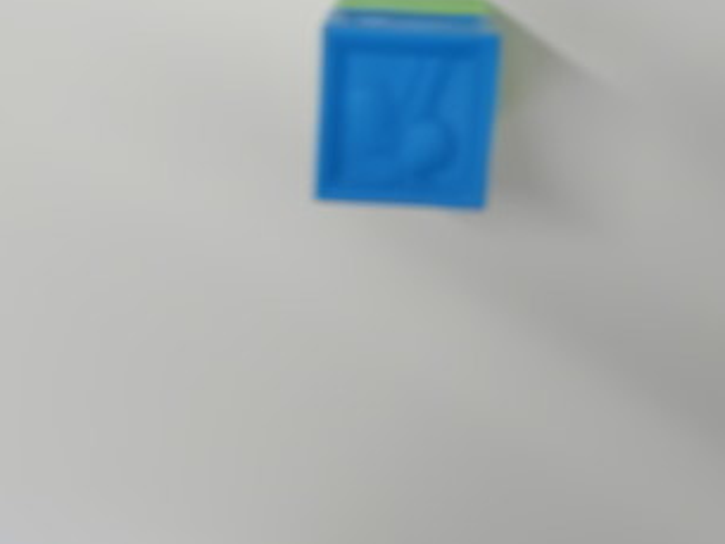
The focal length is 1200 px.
**Please report the distance between the lens and point (255, 540). (in millimetres) A rough figure will do.**
523 mm

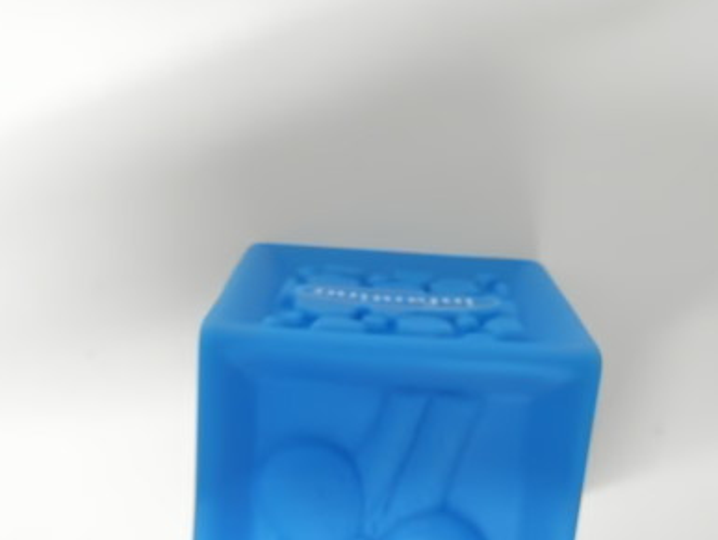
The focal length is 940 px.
**Please report the distance between the lens and point (192, 416). (in millimetres) A rough figure will do.**
181 mm

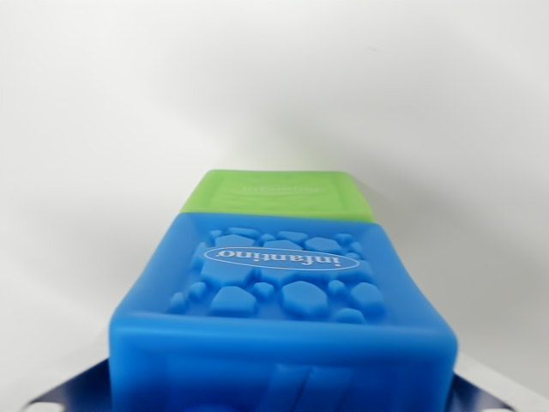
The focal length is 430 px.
**Please report the distance between the lens and point (475, 186). (in millimetres) A rough figure will do.**
166 mm

